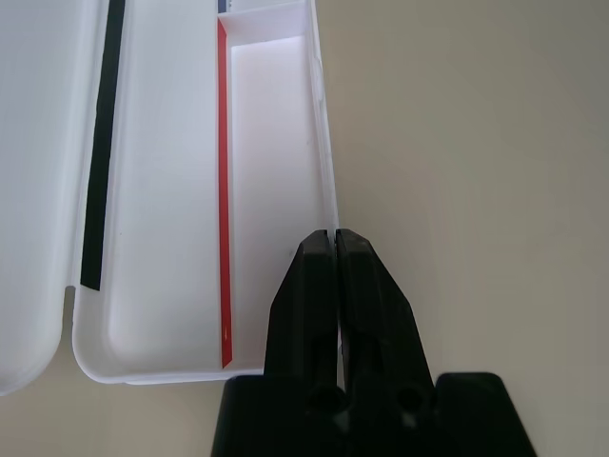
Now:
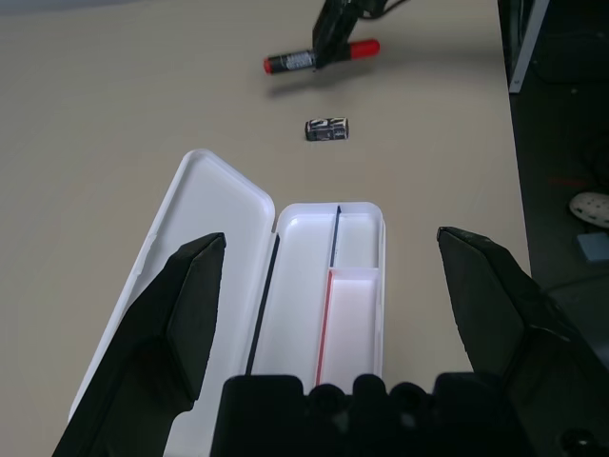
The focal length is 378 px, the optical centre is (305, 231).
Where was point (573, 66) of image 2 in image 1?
out of view
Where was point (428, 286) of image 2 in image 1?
[540, 29]
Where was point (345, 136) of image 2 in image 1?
out of view
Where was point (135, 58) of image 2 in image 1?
out of view
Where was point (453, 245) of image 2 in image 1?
on the gripper
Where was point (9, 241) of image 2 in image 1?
out of view
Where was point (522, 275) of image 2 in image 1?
on the gripper
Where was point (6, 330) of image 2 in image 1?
out of view
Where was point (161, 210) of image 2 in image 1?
out of view
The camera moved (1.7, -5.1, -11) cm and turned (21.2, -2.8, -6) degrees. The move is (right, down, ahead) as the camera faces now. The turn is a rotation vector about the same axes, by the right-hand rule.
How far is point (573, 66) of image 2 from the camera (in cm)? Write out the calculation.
Match in image 1: out of view, so can't triangulate
Depth ≈ 157.9 cm
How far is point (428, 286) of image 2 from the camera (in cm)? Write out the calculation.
Match in image 1: (540, 29)
Lens distortion: small
Without the rotation = (540, 29) rotated by (-21.2, 2.8, 6) degrees = (552, 205)
Parallax in x = 552 − 428 = 124 px
Pixels from centre = 552 − 305 = 247 px
Depth = (focal length × move right − pixels from centre × move ahead) ÷ parallax = (378 × 1.7 − 247 × (-11)) ÷ 124 = (642.6 − (-2717)) ÷ 124 = 3359.6 ÷ 124 = 27.1 cm
